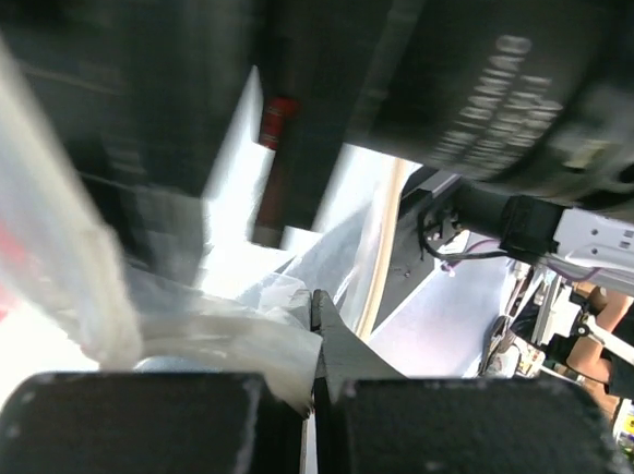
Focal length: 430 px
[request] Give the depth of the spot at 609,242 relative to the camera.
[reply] Roughly 40.5 cm from the viewpoint.
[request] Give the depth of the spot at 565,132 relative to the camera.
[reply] Roughly 7.0 cm from the viewpoint.
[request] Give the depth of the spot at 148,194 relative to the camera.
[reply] Roughly 7.7 cm from the viewpoint.
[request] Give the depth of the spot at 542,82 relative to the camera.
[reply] Roughly 6.3 cm from the viewpoint.
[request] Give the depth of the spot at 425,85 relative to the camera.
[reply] Roughly 6.4 cm from the viewpoint.
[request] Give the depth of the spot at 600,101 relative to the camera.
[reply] Roughly 6.6 cm from the viewpoint.
